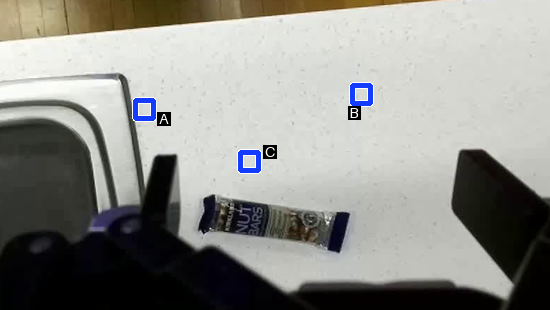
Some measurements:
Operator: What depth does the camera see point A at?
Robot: Seen from the camera, point A lies at a depth of 51.6 centimeters.
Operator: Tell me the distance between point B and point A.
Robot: The 3D distance between point B and point A comes to 23.7 centimeters.
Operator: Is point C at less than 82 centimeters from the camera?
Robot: Yes
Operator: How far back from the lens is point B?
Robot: Point B has a depth from the camera of 57.4 centimeters.
